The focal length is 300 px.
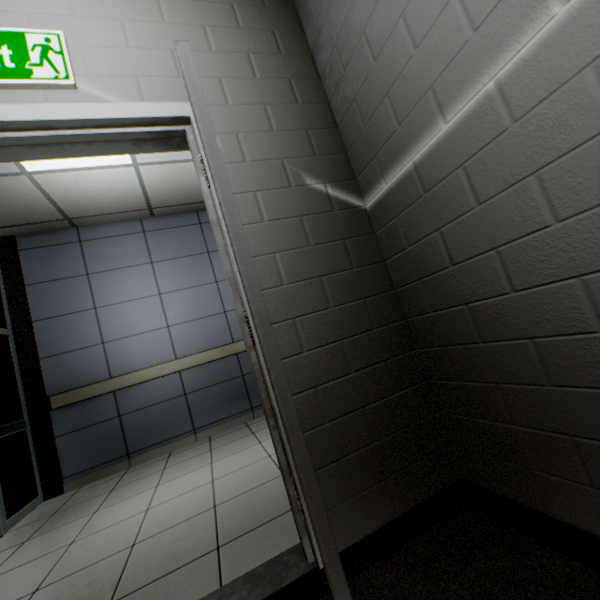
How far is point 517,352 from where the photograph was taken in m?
1.09

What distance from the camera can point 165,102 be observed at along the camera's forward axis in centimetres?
144

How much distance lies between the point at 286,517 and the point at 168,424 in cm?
294

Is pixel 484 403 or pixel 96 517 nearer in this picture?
pixel 484 403

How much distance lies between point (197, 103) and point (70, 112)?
669mm

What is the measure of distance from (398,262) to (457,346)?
0.50 m

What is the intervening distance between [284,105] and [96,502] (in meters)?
3.74

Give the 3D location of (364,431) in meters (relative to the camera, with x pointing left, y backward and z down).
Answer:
(-0.30, -1.41, 0.62)

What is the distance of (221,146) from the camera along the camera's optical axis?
59.4 inches

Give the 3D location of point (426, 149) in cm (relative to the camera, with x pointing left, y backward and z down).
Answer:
(-52, -124, -62)

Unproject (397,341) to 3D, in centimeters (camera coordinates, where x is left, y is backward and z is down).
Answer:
(-51, -157, 22)

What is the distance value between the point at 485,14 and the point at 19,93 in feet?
5.91

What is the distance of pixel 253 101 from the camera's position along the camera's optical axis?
63.8 inches

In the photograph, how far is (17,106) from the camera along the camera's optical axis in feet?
4.07

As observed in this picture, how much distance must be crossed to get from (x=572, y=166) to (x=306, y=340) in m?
1.09

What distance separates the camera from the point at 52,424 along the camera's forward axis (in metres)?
3.64

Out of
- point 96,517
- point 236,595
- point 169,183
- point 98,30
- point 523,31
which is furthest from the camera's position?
point 169,183

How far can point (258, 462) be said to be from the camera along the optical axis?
2.58 m

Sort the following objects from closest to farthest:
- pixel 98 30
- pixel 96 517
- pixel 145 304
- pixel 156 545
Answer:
pixel 98 30 → pixel 156 545 → pixel 96 517 → pixel 145 304

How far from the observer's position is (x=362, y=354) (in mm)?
1495

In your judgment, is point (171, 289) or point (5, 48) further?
point (171, 289)

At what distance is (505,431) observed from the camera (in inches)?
47.8

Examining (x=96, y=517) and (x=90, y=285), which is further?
(x=90, y=285)
